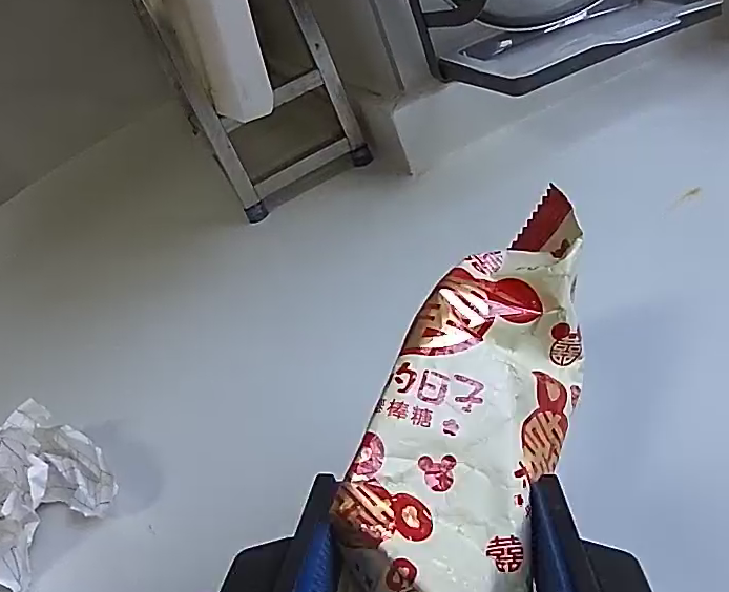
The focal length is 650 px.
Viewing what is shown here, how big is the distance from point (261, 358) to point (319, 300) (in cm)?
3.8

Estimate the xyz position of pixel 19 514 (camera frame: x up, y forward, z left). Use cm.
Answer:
(-7.9, 20.9, 13.3)

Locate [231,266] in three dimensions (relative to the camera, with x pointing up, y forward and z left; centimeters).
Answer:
(1.6, 34.2, 7.1)

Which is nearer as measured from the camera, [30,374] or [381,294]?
[381,294]

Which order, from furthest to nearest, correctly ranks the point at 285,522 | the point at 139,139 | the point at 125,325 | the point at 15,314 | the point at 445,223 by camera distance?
the point at 139,139 → the point at 15,314 → the point at 125,325 → the point at 445,223 → the point at 285,522

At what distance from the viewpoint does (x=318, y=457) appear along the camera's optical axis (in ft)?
0.719

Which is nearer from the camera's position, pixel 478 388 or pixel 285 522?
pixel 478 388

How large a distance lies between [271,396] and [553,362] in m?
0.147

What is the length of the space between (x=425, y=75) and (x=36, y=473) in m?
0.266

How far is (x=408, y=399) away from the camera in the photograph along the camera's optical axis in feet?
0.380

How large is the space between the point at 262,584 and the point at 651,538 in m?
0.118

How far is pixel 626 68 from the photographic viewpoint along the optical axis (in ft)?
1.188

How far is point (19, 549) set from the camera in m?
0.213

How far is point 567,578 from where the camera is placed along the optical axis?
81 mm

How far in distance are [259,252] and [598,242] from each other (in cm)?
17.5

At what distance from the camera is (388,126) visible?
34.1 centimetres

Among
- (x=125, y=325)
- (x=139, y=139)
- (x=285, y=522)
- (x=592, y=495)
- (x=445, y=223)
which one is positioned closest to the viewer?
(x=592, y=495)

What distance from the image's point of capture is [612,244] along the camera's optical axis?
0.823 ft

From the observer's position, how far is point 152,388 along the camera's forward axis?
0.930 ft

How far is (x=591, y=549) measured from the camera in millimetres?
87

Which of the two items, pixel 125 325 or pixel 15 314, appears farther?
pixel 15 314

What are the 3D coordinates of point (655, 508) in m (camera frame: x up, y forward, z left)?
(-0.059, 0.160, -0.081)

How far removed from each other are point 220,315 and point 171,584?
142 mm
